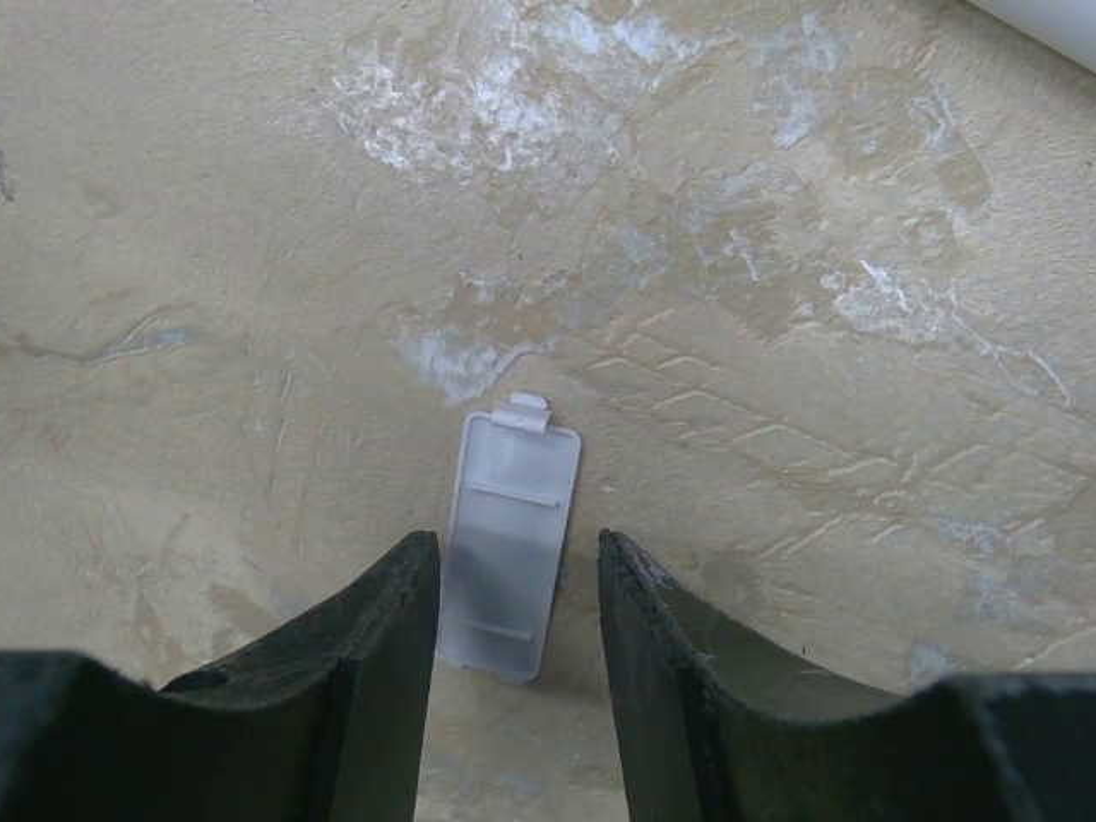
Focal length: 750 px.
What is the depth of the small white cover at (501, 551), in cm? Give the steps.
Actual size ~ 6.1 cm
Endpoints: (482, 668), (529, 394)
Size in pixels = sqrt((529 - 482)**2 + (668 - 394)**2) = 278 px
Depth = focal length * actual size / size in pixels = 750 * 6.1 / 278 = 16.5 cm
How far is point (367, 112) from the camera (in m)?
0.14
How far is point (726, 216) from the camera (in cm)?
13.6
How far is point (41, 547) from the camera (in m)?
0.18
